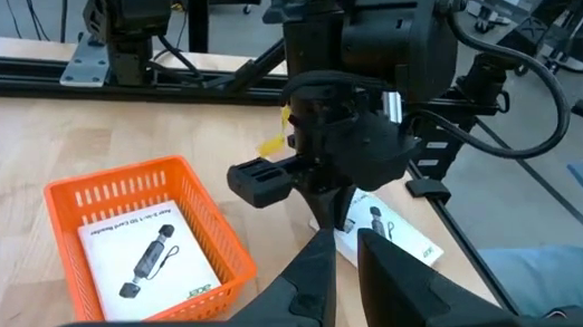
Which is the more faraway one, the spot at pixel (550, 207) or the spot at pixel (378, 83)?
spot at pixel (550, 207)
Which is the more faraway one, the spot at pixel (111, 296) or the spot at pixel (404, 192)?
spot at pixel (404, 192)
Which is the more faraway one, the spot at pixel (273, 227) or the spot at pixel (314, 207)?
spot at pixel (273, 227)
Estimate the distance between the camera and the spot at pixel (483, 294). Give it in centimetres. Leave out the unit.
34.0
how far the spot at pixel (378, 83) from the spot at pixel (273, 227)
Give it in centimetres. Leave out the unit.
19.5
